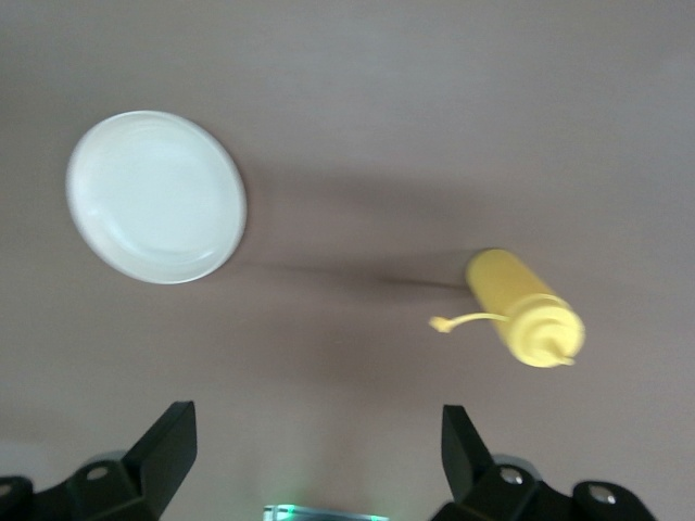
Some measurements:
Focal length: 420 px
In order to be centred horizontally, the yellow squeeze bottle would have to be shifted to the left.
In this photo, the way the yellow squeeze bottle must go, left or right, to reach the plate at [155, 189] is left.
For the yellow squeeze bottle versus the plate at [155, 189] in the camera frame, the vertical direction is down.
